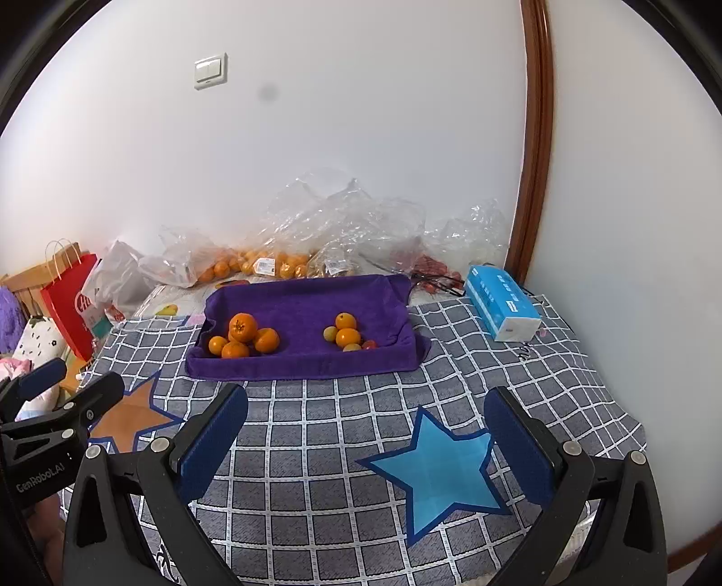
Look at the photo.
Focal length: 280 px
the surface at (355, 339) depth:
40.6 centimetres
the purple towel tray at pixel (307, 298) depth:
52.3 centimetres
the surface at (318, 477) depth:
24.9 centimetres
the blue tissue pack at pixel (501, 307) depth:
41.2 centimetres
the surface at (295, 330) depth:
44.9 centimetres
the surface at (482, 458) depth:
26.4 centimetres
